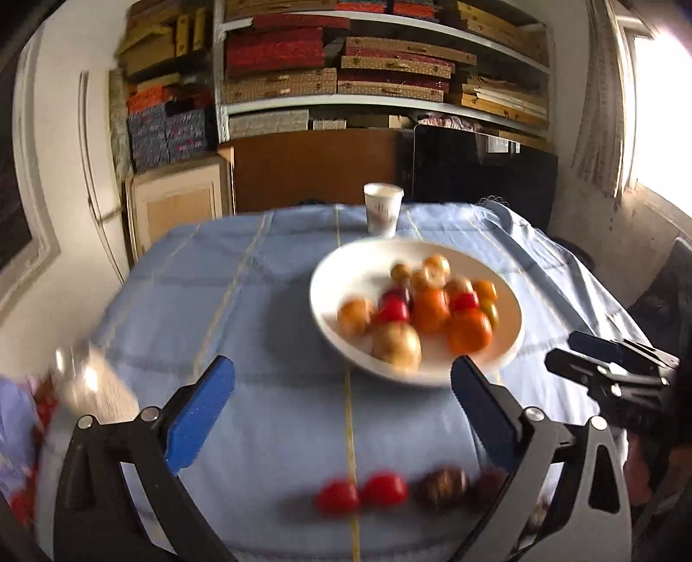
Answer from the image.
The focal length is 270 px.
Say the depth of the blue tablecloth at pixel (277, 303).
A: 9.0 in
B: 13.0 in
Answer:
B
Give me the range from the camera to the spot at (478, 113).
A: 41.5 in
B: 174.5 in
C: 85.1 in
D: 357.8 in
Answer:
A
Can you estimate how far the spot at (396, 71) is from the paper cup at pixel (383, 210)?
A: 90.6 in
B: 41.2 in
Answer:
B
distance from camera to the paper cup at pixel (383, 210)?
A: 9.5 in
B: 17.7 in
Answer:
B
Give me the range from the camera to the spot at (317, 262).
A: 30.8 in
B: 16.1 in
Answer:
B
The spot at (363, 271) is how far from the camera?
A: 8.2 in
B: 25.0 in
C: 14.3 in
D: 4.7 in
Answer:
C
How far is the spot at (363, 271) located from the blue tablecloth at pixel (277, 303)?
A: 4.9 in
B: 3.0 in
Answer:
A
How far away from the viewer does the spot at (396, 71) sit?
A: 8.4 in
B: 17.8 in
C: 37.5 in
Answer:
C
